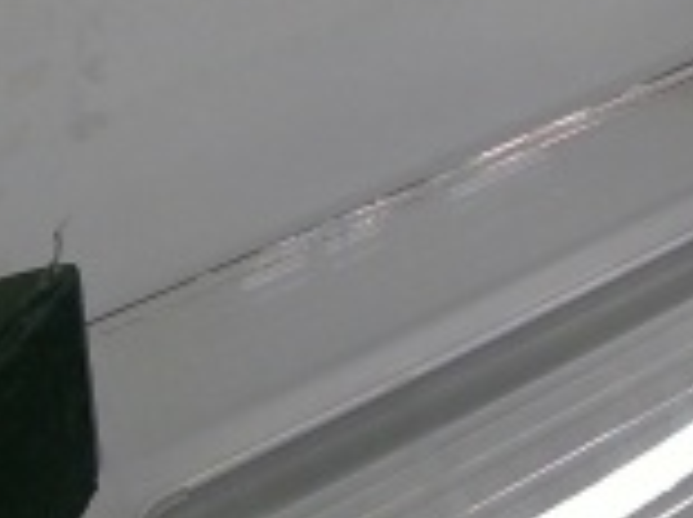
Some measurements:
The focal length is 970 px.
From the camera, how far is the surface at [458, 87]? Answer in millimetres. 298 millimetres.
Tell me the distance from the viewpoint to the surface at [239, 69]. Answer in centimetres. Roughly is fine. 31 centimetres.
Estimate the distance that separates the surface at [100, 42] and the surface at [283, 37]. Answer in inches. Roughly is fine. 2 inches.
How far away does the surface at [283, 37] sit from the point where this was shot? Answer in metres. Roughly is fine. 0.31 metres.
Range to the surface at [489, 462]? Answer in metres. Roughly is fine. 0.23 metres.
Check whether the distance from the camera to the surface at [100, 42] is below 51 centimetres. Yes.
